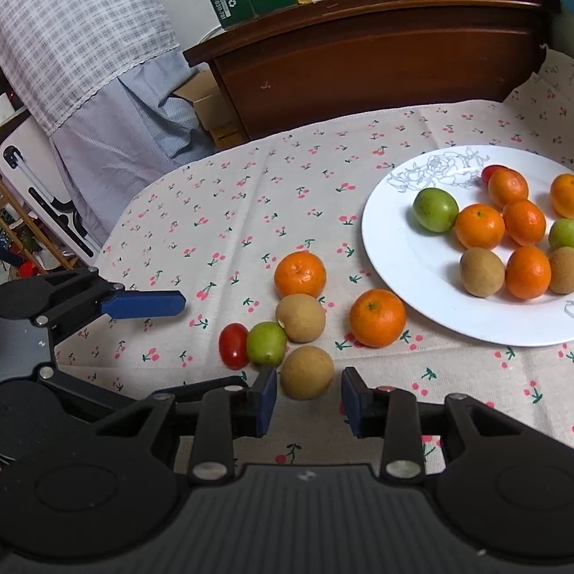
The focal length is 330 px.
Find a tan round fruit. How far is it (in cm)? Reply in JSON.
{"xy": [309, 369], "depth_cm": 16.1}
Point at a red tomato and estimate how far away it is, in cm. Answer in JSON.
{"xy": [233, 337], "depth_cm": 19.5}
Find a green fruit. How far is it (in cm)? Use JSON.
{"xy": [436, 210], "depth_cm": 19.4}
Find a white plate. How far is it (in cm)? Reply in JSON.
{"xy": [417, 262], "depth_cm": 19.6}
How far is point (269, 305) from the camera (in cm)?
22.3
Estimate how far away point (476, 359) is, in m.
0.152
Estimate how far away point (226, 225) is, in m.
0.300
